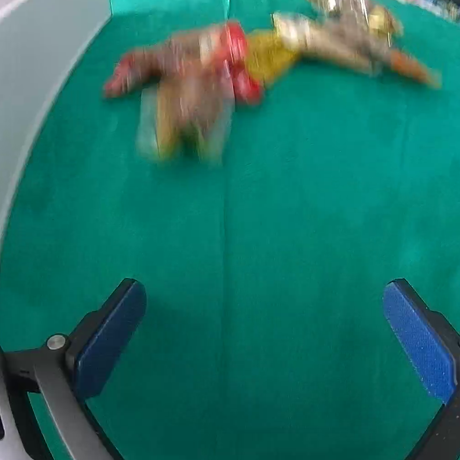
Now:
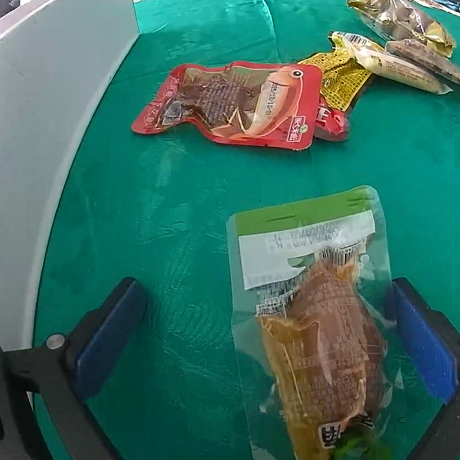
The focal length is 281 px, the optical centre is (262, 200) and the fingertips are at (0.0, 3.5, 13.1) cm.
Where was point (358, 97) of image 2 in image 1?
[284, 72]
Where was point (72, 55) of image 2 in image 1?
[49, 36]
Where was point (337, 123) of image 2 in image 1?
[254, 92]
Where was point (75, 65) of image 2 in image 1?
[51, 44]
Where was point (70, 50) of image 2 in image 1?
[47, 31]
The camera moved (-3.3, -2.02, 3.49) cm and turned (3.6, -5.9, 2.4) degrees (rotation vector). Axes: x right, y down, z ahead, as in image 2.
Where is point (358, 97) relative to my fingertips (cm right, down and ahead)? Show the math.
Same point in image 1: (284, 72)
Lens distortion: too large to triangulate
Estimated depth ≈ 19.2 cm
Right of the camera ≈ 7.1 cm
Down from the camera ≈ -7.7 cm
Offset = (right, down, depth) - fingertips = (7.1, -7.7, 19.2) - (0.0, 3.5, 13.1) = (7.1, -11.2, 6.1) cm
Between the fingers? no
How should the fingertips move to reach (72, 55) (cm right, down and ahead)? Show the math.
Same point in image 1: (49, 36)
Lens distortion: too large to triangulate
Estimated depth ≈ 15.9 cm
Right of the camera ≈ -14.7 cm
Down from the camera ≈ -11.2 cm
Offset = (right, down, depth) - fingertips = (-14.7, -11.2, 15.9) - (0.0, 3.5, 13.1) = (-14.7, -14.7, 2.8) cm
Between the fingers? no
